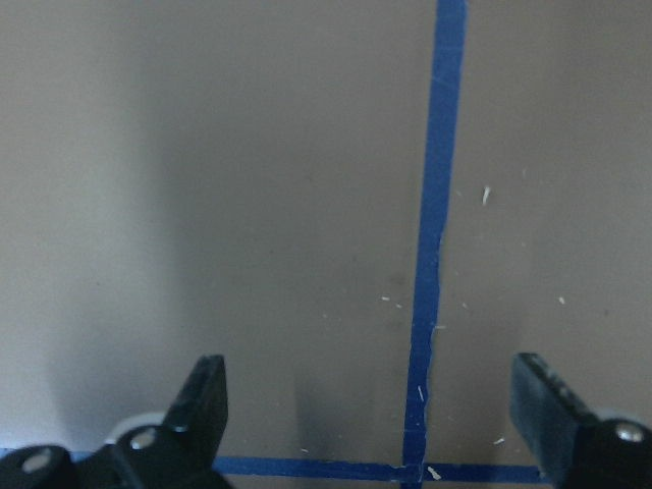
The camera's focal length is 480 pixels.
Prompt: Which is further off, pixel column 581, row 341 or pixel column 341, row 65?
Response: The more distant is pixel column 581, row 341.

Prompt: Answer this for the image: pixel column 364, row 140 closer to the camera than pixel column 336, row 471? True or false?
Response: true

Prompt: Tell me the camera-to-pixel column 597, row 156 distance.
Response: 166 mm, roughly.

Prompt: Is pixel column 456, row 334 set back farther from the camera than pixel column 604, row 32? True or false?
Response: true

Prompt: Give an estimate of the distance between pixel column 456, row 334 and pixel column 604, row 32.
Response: My estimate is 117 mm.

